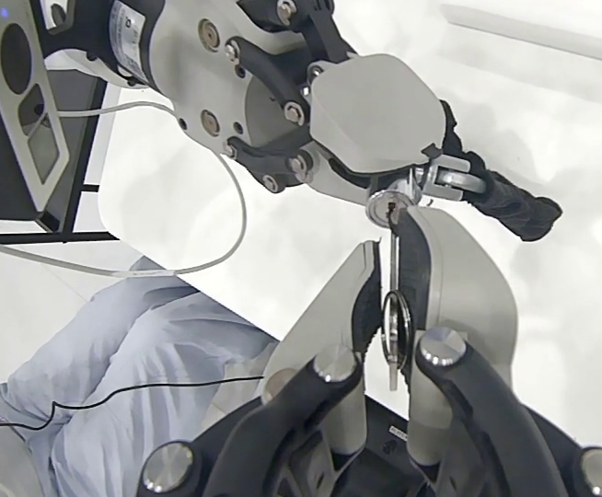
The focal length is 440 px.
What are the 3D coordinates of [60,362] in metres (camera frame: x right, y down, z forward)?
(-0.428, 0.205, 0.889)

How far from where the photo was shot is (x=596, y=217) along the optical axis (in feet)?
1.064

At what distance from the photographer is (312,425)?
0.081 m

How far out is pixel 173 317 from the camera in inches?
32.02

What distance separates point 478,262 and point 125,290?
84.0 cm

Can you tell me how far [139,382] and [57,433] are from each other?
0.669 ft

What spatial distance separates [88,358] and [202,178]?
1.574 ft

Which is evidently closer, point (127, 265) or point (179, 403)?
point (179, 403)

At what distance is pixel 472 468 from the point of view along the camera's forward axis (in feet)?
0.237

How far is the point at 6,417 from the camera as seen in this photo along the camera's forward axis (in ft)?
2.961

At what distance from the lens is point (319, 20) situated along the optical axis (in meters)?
0.172

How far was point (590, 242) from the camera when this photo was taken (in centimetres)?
32.8

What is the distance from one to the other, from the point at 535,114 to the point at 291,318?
0.334m

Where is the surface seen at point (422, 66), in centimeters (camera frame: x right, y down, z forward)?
(11.3, -17.6, 40.8)

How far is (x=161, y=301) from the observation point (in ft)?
2.805

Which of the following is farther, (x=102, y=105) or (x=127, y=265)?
(x=127, y=265)

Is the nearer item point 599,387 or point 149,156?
point 599,387

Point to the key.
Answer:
[394, 299]
